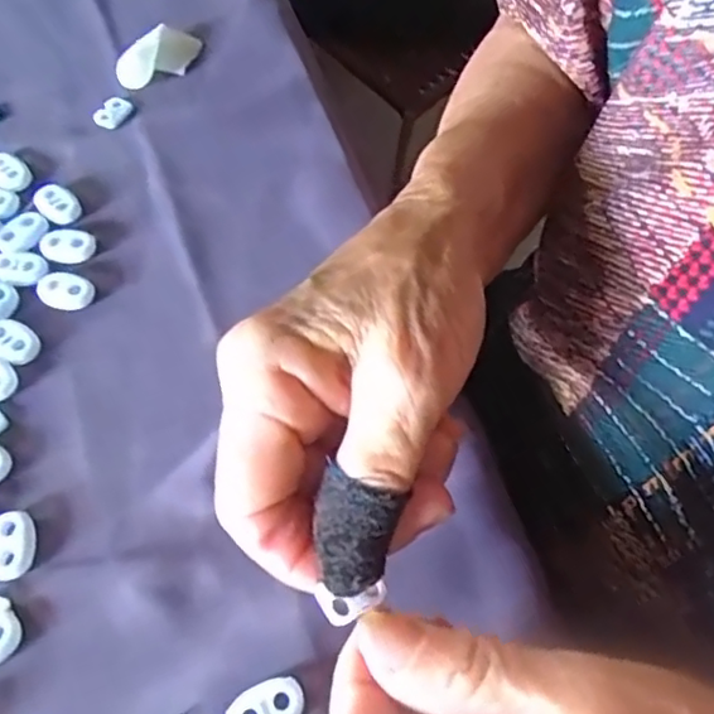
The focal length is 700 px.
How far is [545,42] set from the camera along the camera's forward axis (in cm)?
28.5

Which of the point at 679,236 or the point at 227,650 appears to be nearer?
the point at 679,236

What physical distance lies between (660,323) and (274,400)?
0.125m

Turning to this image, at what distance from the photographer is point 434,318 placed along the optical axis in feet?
0.615

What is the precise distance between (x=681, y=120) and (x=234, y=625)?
215 mm

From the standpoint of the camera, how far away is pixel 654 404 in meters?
0.245

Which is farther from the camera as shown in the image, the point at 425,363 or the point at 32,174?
the point at 32,174

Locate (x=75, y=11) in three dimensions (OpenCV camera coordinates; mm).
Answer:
(-151, -185, 375)

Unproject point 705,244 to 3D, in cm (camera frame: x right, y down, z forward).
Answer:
(10.0, -3.2, 19.7)

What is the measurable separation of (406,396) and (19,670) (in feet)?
0.518

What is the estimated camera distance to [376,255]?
195 mm

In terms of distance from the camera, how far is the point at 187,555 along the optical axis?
24.5 cm

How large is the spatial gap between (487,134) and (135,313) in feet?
0.515

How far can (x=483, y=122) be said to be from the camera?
0.261m

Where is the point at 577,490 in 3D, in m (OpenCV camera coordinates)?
(0.113, 0.068, 0.361)

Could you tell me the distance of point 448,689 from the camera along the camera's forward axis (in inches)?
6.52

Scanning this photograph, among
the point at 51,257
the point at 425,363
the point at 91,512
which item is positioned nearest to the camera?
the point at 425,363

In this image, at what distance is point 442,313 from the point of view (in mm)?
189

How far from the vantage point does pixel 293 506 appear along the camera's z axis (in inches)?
7.33

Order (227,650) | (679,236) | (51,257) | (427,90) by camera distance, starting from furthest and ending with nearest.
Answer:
(427,90), (51,257), (227,650), (679,236)

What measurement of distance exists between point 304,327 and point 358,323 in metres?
0.014

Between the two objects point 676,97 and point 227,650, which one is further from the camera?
point 227,650

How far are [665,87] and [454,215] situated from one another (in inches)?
3.15
